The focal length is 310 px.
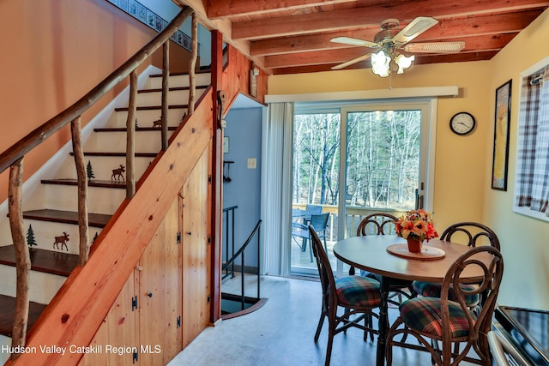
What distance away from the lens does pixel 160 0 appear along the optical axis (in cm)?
353

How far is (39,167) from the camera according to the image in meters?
2.30

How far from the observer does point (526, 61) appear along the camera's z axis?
8.02 ft

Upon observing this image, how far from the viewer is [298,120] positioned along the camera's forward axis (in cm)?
393

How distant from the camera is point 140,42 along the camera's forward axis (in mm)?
3186

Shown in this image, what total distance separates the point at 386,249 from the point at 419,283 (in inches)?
20.6

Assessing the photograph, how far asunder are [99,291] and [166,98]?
121 centimetres

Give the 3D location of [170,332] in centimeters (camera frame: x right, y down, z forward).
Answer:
(-73, 104, 217)

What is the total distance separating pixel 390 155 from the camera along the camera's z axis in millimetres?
3582

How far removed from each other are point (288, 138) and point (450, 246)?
211 cm

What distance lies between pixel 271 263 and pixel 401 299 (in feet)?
5.06

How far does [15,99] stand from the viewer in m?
2.06

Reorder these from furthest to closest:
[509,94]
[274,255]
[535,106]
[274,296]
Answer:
[274,255] → [274,296] → [509,94] → [535,106]

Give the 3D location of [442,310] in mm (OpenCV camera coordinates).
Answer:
(907, 691, 1681)

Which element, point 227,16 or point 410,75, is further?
point 410,75

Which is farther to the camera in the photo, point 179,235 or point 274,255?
point 274,255

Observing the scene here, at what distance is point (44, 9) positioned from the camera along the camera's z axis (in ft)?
7.36

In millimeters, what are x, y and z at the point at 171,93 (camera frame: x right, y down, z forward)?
(-941, -819, 2854)

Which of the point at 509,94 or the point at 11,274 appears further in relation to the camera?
the point at 509,94

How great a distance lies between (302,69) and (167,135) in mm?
2224

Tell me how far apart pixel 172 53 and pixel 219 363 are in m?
3.22

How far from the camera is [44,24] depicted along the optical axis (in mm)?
2242

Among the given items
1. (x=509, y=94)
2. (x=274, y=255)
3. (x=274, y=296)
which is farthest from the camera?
(x=274, y=255)
